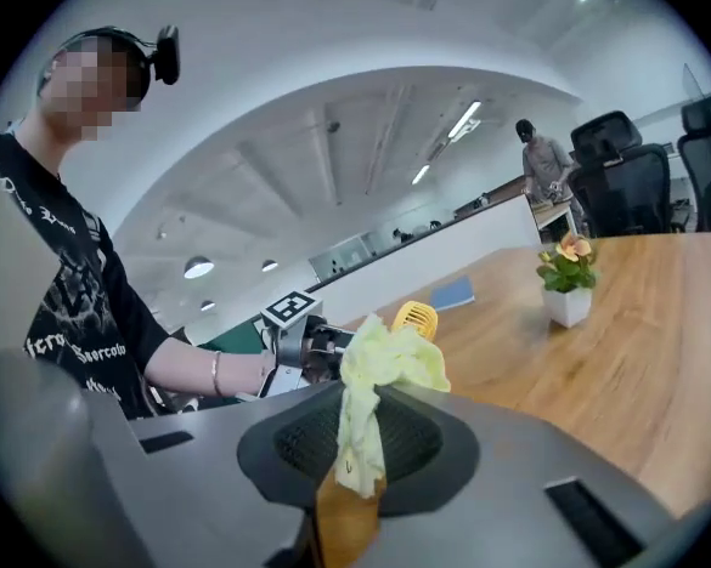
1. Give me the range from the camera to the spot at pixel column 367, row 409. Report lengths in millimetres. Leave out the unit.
85
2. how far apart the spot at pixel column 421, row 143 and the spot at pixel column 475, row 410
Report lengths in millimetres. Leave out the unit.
5918
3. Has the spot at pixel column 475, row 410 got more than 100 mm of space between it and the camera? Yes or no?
no
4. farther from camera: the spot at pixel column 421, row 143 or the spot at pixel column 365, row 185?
spot at pixel column 365, row 185
